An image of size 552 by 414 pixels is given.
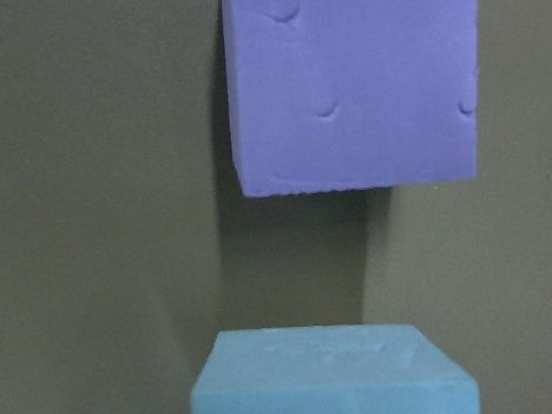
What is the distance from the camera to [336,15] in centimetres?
12.7

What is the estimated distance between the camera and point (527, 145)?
0.206 m

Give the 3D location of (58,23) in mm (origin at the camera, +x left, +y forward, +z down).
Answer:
(70, 174, -59)

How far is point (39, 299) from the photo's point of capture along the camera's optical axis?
0.194 m

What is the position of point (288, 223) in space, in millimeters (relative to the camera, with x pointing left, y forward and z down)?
(-5, 200, 6)

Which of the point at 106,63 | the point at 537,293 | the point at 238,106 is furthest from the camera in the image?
the point at 537,293

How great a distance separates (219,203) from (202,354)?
0.058 metres

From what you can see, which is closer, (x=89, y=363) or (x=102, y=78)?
(x=102, y=78)

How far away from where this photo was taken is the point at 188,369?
0.682 ft

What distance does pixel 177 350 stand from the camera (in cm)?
20.6

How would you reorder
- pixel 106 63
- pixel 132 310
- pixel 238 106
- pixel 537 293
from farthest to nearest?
1. pixel 537 293
2. pixel 132 310
3. pixel 106 63
4. pixel 238 106

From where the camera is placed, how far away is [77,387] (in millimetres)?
204

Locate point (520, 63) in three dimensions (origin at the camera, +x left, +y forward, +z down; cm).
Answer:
(-9.1, 19.8, -5.3)

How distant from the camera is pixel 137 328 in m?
0.201

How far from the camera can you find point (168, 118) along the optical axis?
0.185m

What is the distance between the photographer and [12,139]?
18.0cm

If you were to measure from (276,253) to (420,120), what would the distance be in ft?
0.279

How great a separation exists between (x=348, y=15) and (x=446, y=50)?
26mm

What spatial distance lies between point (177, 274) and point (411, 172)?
0.098 m

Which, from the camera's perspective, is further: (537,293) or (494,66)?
(537,293)

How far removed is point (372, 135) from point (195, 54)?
77mm

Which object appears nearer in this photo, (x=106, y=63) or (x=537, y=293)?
(x=106, y=63)

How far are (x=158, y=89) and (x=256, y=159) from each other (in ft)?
0.221
